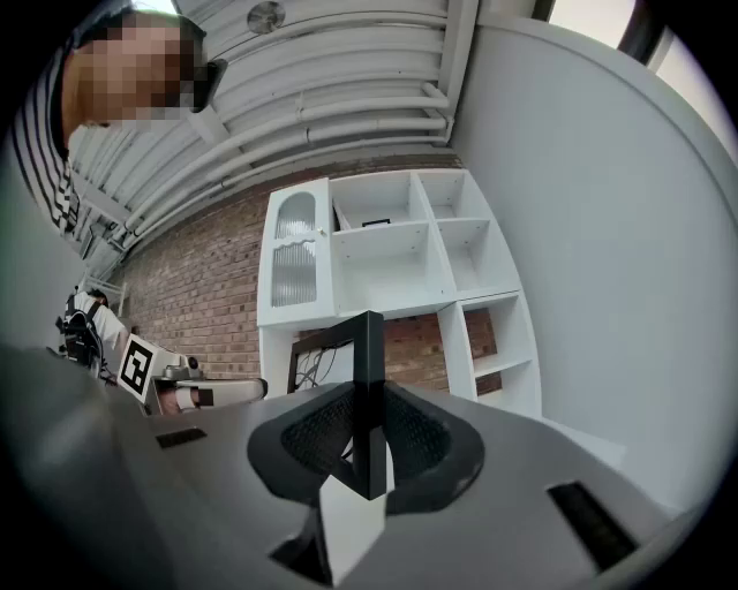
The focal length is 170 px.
depth at the surface at (527, 237) ... 747 millimetres
range to the surface at (287, 304) ... 578 millimetres
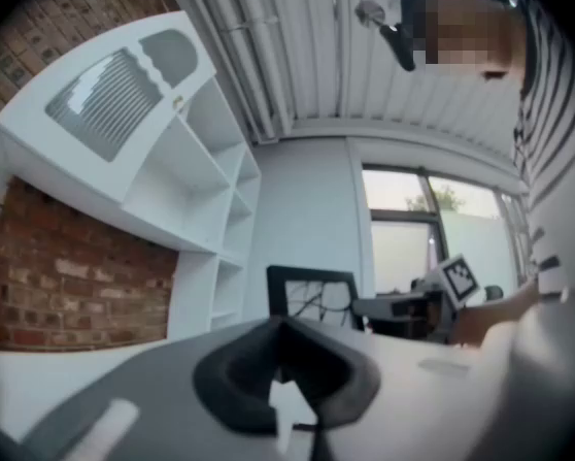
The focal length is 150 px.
depth at the surface at (348, 176) ... 1428 millimetres
range to the surface at (160, 242) ... 517 millimetres
